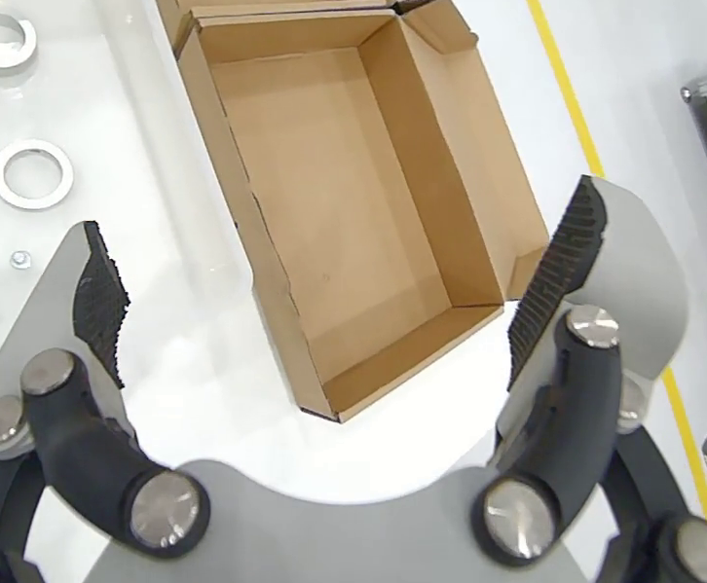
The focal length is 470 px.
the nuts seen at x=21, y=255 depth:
31.9 cm.
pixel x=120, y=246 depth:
35.3 cm.
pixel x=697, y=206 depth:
242.1 cm.
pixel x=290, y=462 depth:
42.3 cm.
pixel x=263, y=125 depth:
41.5 cm.
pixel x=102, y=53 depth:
34.1 cm.
